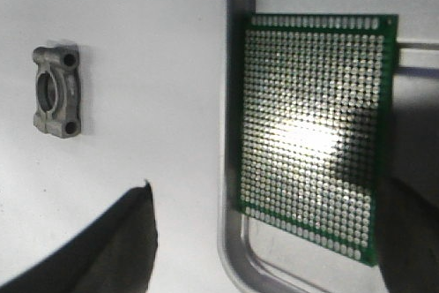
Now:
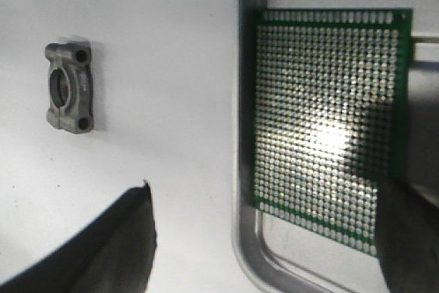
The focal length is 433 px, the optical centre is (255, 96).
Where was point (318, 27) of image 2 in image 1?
[305, 33]
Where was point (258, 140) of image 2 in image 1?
[245, 145]
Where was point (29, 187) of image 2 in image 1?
[15, 191]
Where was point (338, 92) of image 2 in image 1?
[325, 97]
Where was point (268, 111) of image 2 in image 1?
[255, 116]
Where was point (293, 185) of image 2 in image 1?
[280, 190]
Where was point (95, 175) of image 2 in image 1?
[82, 179]
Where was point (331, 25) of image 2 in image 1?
[318, 30]
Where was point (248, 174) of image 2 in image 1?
[234, 178]
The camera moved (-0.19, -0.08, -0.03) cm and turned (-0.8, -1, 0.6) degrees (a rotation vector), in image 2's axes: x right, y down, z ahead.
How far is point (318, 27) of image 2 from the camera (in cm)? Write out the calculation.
In image 1: (305, 33)
Lens distortion: small
Without the rotation = (305, 33) rotated by (0.8, 1, -0.6) degrees = (312, 26)
Disparity in x = 312 − 318 = -6 px, too small to triangulate
Depth by eye ≈ 14.7 cm
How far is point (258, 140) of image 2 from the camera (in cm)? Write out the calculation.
In image 1: (245, 145)
Lens distortion: small
Without the rotation = (245, 145) rotated by (0.8, 1, -0.6) degrees = (253, 139)
Disparity in x = 253 − 258 = -5 px, too small to triangulate
Depth by eye ≈ 17.1 cm
